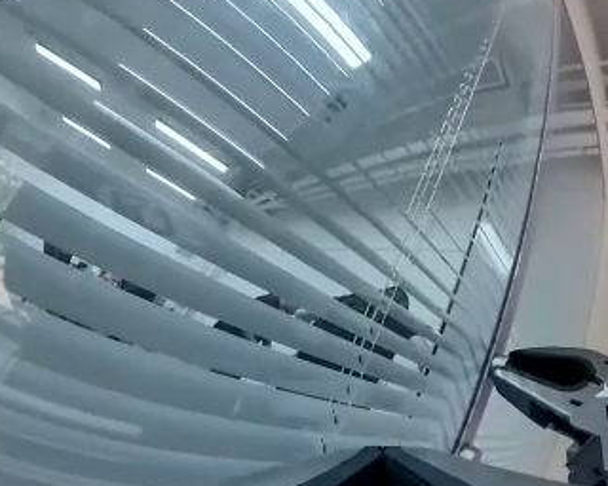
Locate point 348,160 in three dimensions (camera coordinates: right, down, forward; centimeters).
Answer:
(2.4, -4.7, 16.3)

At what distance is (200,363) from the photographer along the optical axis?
0.359 ft

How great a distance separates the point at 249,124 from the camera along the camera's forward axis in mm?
133

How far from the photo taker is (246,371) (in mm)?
119

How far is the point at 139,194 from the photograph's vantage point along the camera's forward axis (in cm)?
10.8

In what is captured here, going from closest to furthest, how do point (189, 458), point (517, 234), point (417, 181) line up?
point (189, 458) → point (417, 181) → point (517, 234)

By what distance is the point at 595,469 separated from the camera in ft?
0.296

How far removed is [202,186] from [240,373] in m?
0.079

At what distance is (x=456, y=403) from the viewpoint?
209mm

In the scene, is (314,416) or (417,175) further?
(417,175)

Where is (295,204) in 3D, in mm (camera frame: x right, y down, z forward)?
(-4, -19, 143)

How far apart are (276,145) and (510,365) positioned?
27.5 cm

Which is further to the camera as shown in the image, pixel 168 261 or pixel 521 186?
pixel 521 186

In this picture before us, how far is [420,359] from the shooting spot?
0.187m

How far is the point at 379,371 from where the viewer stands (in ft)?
0.534

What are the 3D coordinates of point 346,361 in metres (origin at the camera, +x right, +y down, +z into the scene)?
(0.022, 0.066, 0.149)

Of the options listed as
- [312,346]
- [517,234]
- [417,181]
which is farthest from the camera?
[517,234]

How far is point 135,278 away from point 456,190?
0.754 ft

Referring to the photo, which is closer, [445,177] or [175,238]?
[175,238]

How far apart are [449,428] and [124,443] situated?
0.825 ft

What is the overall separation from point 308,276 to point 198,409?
0.078 m

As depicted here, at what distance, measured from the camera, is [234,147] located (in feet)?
0.421

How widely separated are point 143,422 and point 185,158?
103 mm
